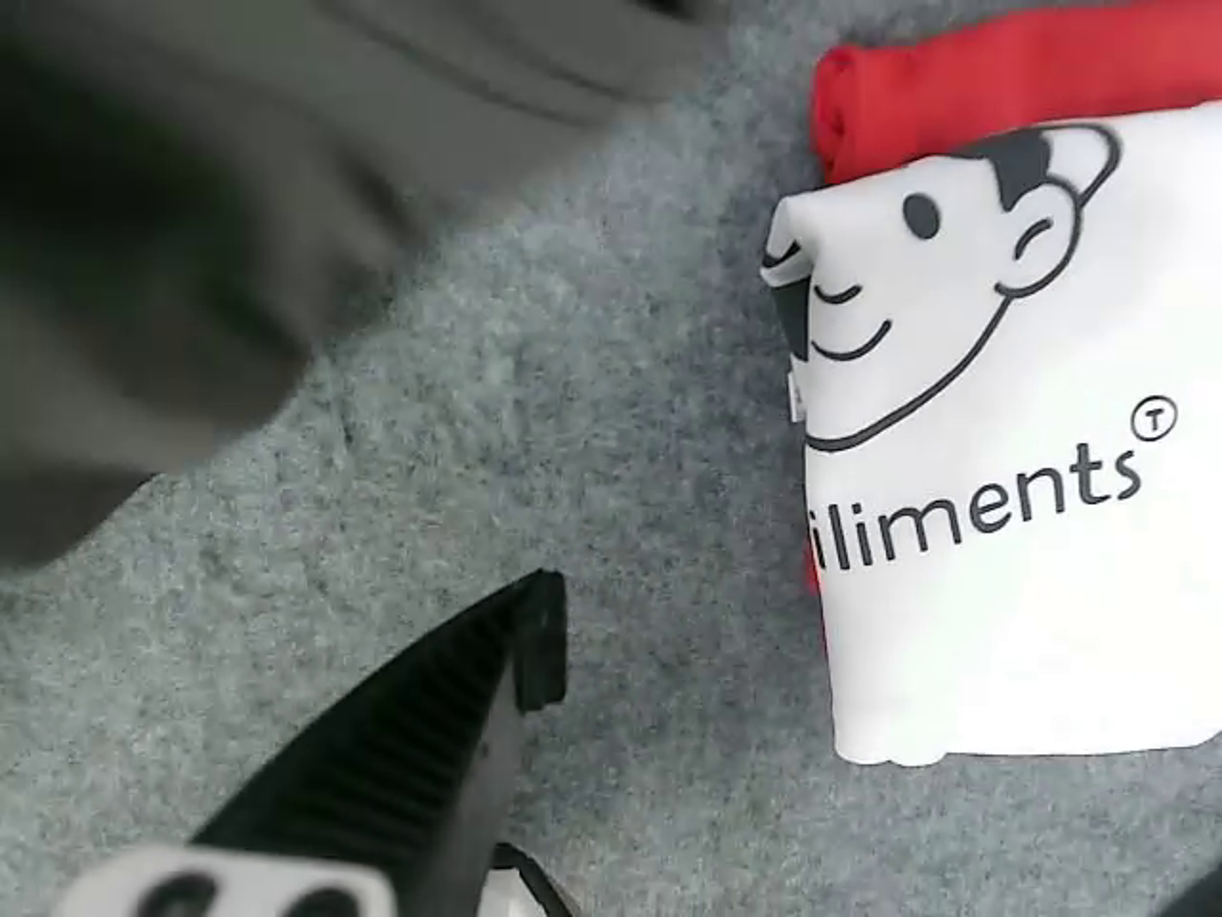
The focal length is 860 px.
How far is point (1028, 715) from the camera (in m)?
0.239
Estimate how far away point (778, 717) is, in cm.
27.5
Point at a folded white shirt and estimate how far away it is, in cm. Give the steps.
Position in the image: (1011, 574)
Edges: (989, 144), (1027, 752)
Apparent size = sqrt((1027 - 989)**2 + (752 - 144)**2) = 609 px
Actual size ~ 16.3 cm
Depth = focal length * actual size / apparent size = 860 * 16.3 / 609 = 23.0 cm
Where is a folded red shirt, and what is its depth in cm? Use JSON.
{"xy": [995, 79], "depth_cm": 21.8}
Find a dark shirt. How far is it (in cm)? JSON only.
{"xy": [191, 232], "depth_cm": 21.6}
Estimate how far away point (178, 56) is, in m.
0.208
